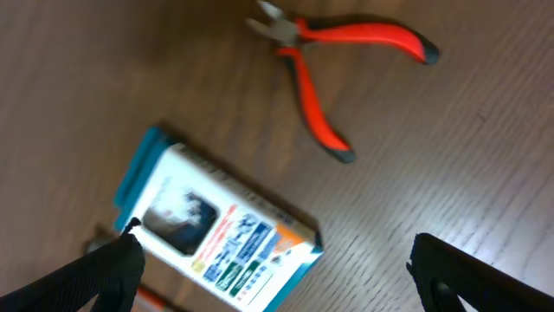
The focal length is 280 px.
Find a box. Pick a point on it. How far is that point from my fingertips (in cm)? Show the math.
Where the fingertips would meet: at (273, 257), depth ≈ 9.5 cm
Box: at (214, 230), depth ≈ 18.7 cm
Forward = object depth − fingertip depth = 18.7 − 9.5 = 9.2 cm
Right of the fingertips ≈ -4.0 cm
Down from the fingertips ≈ 1.5 cm
Total distance = √(forward² + right² + down²) = √(9.2² + (-4.0)² + 1.5²) = 10.1 cm
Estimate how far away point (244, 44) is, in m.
0.179
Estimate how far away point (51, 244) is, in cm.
24.3
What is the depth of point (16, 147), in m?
0.225
